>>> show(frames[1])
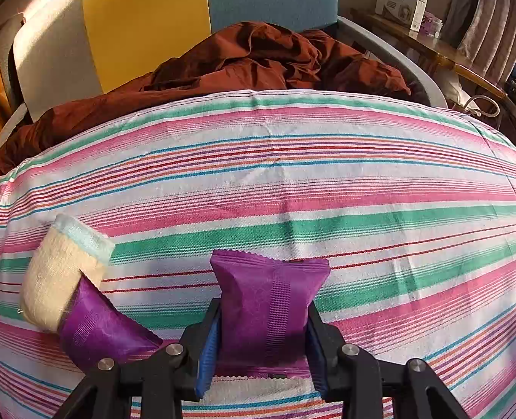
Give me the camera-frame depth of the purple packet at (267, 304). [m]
0.093
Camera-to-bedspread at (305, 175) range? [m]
0.161
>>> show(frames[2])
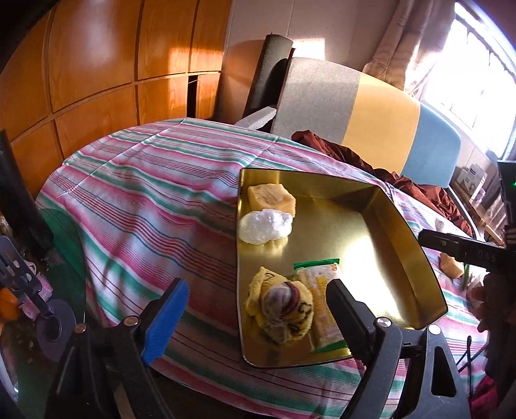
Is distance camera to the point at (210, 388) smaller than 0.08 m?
Nope.
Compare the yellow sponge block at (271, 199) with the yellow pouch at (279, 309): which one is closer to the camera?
yellow pouch
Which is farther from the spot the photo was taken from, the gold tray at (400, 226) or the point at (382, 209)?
point at (382, 209)
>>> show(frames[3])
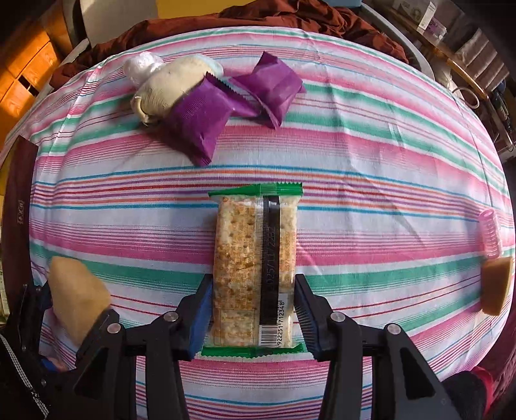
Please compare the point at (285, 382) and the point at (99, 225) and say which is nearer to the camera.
point at (285, 382)
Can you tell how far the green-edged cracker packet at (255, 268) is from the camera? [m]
0.104
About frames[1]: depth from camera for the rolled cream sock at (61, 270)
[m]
0.088
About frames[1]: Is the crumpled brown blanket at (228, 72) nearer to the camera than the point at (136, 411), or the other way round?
point at (136, 411)
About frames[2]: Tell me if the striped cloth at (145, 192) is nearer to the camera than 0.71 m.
Yep.
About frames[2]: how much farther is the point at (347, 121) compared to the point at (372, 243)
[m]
0.529
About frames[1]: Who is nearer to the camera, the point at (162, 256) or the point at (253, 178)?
point at (162, 256)
